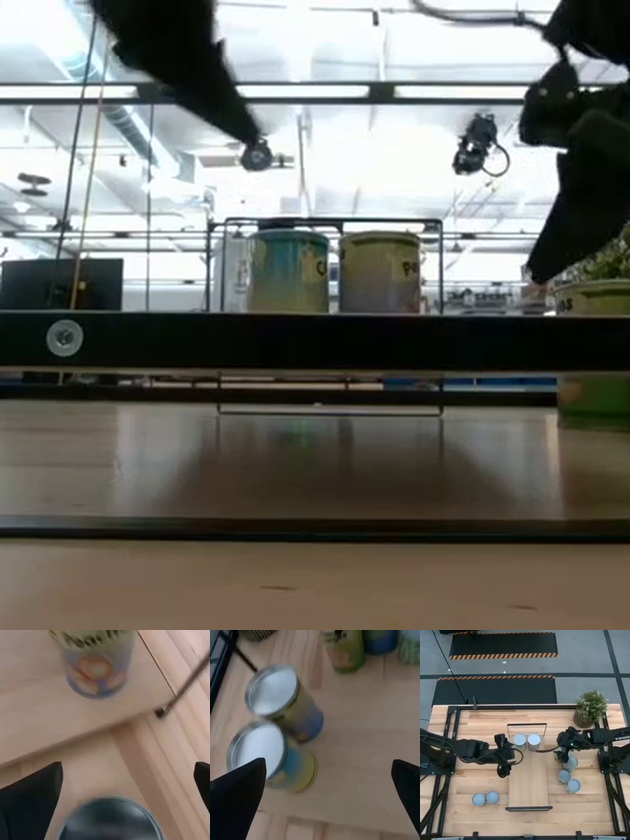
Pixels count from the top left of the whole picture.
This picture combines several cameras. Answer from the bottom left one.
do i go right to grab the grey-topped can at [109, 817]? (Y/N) N
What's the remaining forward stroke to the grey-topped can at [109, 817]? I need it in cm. I'd say 5.1 centimeters.
